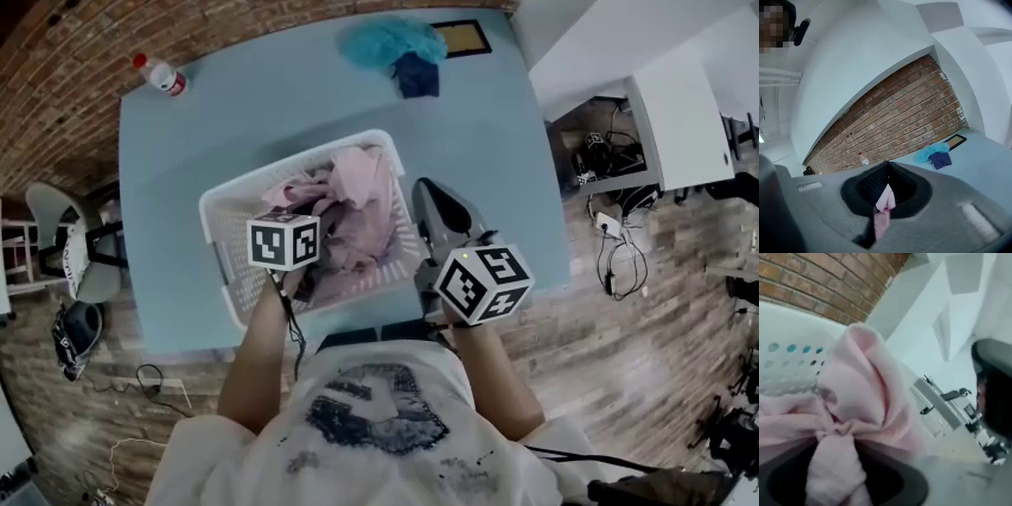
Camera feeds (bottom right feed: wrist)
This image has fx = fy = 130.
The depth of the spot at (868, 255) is 47.3 cm.
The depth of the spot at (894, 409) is 13.1 cm.
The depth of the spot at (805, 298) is 40.3 cm.
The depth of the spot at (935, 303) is 83.0 cm.
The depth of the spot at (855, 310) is 65.3 cm.
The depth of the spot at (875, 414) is 12.2 cm.
